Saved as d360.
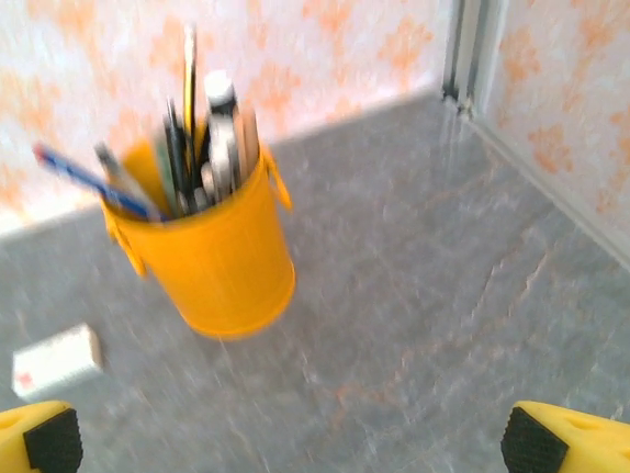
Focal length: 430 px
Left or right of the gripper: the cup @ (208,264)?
left

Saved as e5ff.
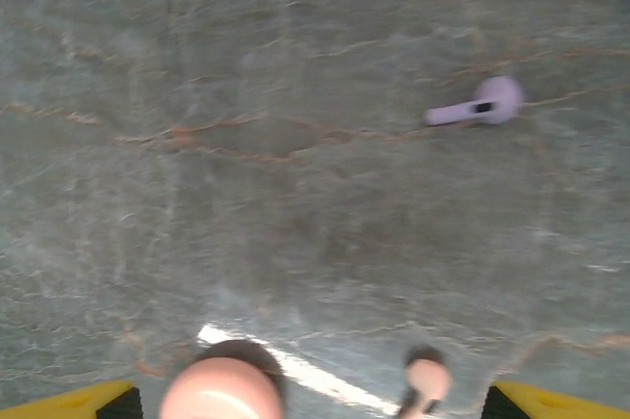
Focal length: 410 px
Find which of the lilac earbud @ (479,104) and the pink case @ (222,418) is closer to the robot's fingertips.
pink case

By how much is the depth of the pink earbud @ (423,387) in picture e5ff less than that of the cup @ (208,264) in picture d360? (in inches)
3.2

